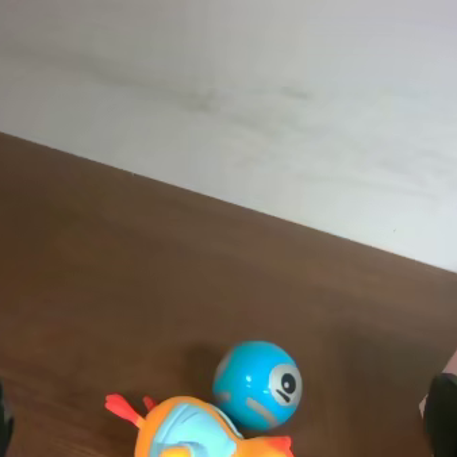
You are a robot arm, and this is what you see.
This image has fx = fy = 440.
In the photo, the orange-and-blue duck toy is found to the left of the gripper.
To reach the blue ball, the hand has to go right.
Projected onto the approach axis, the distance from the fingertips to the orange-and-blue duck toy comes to 0.081 m.
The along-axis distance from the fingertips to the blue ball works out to 0.137 m.
